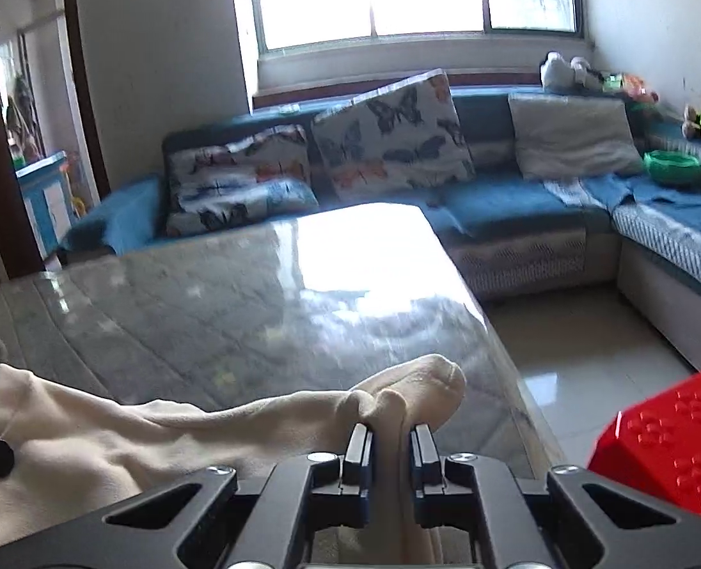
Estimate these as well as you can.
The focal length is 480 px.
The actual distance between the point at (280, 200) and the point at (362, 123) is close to 488 millimeters.
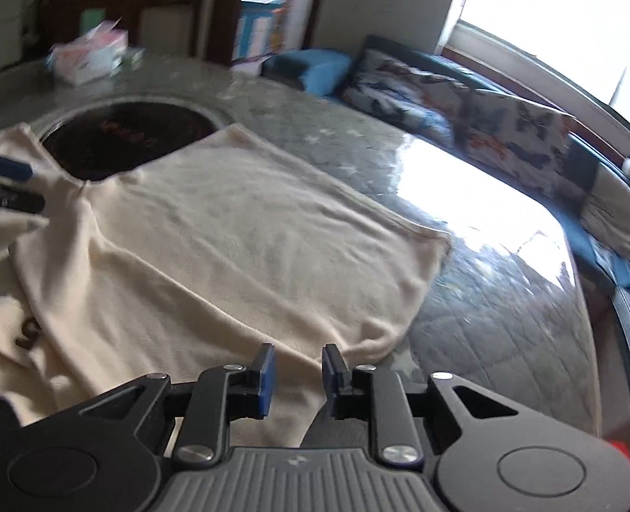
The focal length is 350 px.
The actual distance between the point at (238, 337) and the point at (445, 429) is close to 146 millimeters.
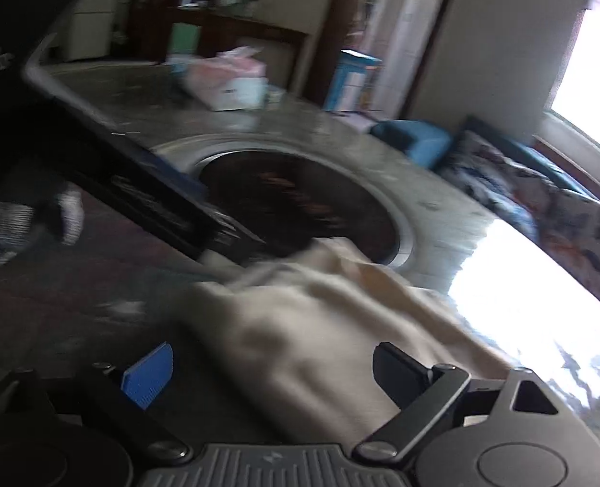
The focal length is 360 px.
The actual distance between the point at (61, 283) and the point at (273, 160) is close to 300 millimeters.
